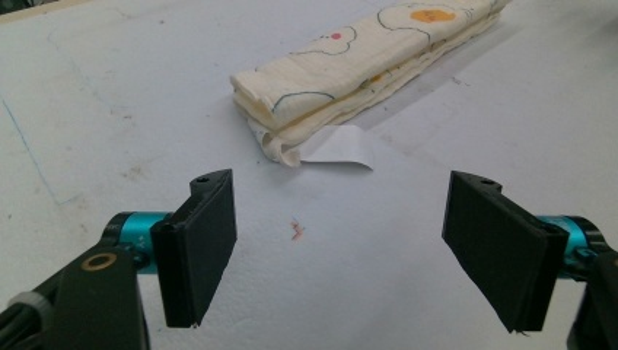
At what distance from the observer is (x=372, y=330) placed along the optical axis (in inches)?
5.25

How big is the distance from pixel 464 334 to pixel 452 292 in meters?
0.018

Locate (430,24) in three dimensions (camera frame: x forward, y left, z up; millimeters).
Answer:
(260, -102, 124)

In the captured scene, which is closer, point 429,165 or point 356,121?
point 429,165

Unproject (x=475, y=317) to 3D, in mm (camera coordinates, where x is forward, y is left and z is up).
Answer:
(138, -74, -63)

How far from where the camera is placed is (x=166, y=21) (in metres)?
0.318

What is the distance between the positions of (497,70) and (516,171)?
124 mm

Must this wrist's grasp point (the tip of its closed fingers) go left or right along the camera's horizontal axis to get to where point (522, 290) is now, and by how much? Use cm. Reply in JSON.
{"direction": "right", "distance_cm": 3.6}

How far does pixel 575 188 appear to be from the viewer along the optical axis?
0.618 ft

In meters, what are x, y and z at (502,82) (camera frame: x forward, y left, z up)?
(0.263, -0.163, 0.077)

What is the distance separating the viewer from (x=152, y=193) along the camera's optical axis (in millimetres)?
179

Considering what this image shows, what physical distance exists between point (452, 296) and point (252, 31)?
0.283m

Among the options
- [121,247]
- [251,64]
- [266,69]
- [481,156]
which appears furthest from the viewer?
[251,64]

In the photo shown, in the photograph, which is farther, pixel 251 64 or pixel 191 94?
pixel 251 64

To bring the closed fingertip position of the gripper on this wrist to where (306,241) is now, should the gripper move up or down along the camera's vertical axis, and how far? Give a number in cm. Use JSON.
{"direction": "down", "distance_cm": 2.7}

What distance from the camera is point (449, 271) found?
15.1 centimetres

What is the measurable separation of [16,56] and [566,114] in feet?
1.474

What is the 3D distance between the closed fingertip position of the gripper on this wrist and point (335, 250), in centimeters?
5.5

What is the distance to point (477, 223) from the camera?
8.5cm

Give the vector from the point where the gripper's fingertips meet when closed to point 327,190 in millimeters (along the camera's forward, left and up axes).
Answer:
(70, -1, -3)

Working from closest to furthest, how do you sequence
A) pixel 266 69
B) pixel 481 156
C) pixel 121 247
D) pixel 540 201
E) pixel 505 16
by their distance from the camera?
pixel 121 247, pixel 540 201, pixel 481 156, pixel 266 69, pixel 505 16

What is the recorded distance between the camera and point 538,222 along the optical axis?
0.231ft

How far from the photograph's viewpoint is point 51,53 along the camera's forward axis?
0.897 feet

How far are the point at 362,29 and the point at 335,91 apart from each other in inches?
3.49

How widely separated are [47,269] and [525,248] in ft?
0.621

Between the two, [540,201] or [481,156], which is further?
[481,156]

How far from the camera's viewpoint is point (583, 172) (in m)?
0.197
